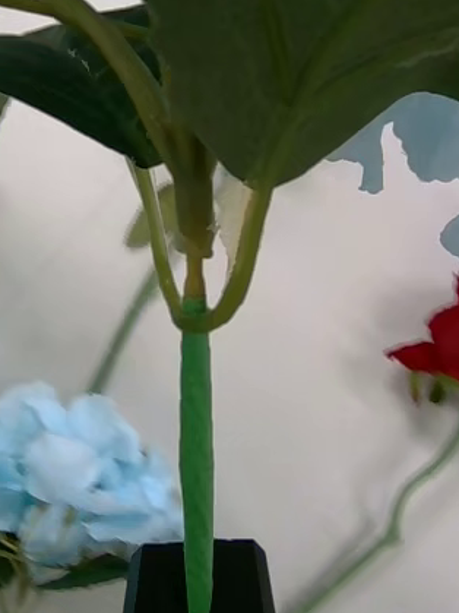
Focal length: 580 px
The distance between the lens and the surface at 104,373 is 365 millimeters.
The distance between the lens and the surface at 414,547 is 303 millimeters.
The distance between the lens and the surface at 76,511 is 275 millimeters.
The distance between the lens and the surface at 51,303 is 389 millimeters.
The distance between the lens and the surface at 126,256 is 390 millimeters.
